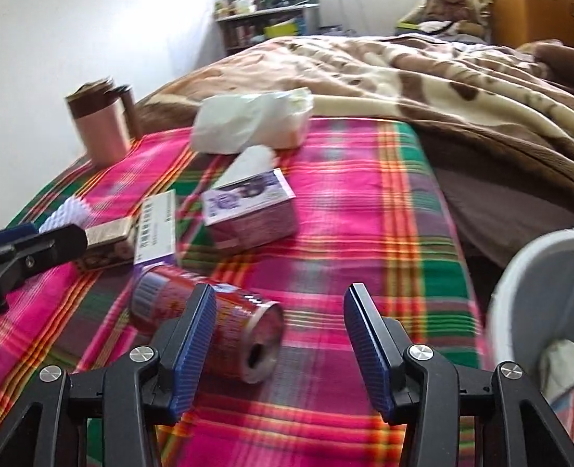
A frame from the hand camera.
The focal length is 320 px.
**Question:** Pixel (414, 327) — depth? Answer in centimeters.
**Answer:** 18.6 cm

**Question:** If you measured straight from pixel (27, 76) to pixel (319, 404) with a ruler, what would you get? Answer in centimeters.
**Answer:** 146.1 cm

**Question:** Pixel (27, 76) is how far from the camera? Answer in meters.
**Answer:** 0.859 m

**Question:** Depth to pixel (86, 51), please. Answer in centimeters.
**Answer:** 111.0 cm

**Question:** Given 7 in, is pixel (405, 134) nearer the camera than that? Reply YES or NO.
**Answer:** NO

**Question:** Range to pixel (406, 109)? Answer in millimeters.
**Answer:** 542 mm

